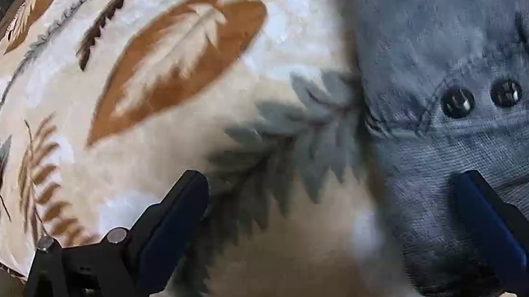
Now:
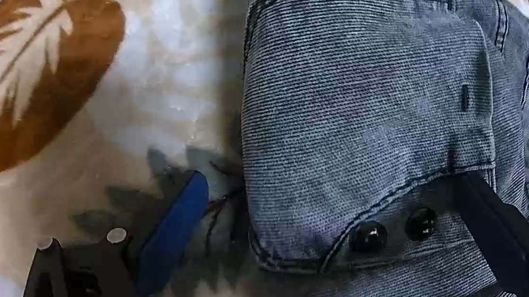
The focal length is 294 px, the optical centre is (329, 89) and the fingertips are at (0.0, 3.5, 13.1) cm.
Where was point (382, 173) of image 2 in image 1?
[458, 46]
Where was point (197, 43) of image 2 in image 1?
[322, 10]
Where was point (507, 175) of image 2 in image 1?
out of view
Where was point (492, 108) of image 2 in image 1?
out of view
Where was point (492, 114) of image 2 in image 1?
out of view
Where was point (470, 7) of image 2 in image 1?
out of view
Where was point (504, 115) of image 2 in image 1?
out of view
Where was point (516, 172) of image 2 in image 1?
out of view
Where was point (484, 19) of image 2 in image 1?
out of view
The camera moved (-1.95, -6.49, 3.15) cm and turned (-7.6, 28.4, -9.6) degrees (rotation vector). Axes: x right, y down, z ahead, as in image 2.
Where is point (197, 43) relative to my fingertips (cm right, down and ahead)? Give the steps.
Same point in image 1: (322, 10)
Lens distortion: significant, but it mostly cancels in the depth
With the camera's turn undone = (322, 10) rotated by (7.6, -28.4, 9.6) degrees = (178, -63)
Shift in y = -63 - 43 = -106 px
Pixels from centre = -63 - 89 = -152 px
Depth = (focal length × move down - pixels from centre × move ahead) / shift = (294 × (-6.49) - (-152) × 3.15) / (-106) = (-1908.06 - (-478.8)) / (-106) = -1429.26 / (-106) = 13.5 cm
Right of the camera ≈ -6.6 cm
Down from the camera ≈ -2.3 cm
From the fingertips = (right, down, depth) - fingertips = (-6.6, -2.3, 13.5) - (0.0, 3.5, 13.1) = (-6.6, -5.8, 0.4) cm
Is that point where the fingertips would close? no
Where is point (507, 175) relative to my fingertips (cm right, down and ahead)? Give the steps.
Same point in image 1: out of view, so can't triangulate
Depth by eye ≈ 11.1 cm
Right of the camera ≈ 8.1 cm
Down from the camera ≈ 3.9 cm
From the fingertips = (right, down, depth) - fingertips = (8.1, 3.9, 11.1) - (0.0, 3.5, 13.1) = (8.1, 0.4, -2.0) cm
Is that point where the fingertips would close? no
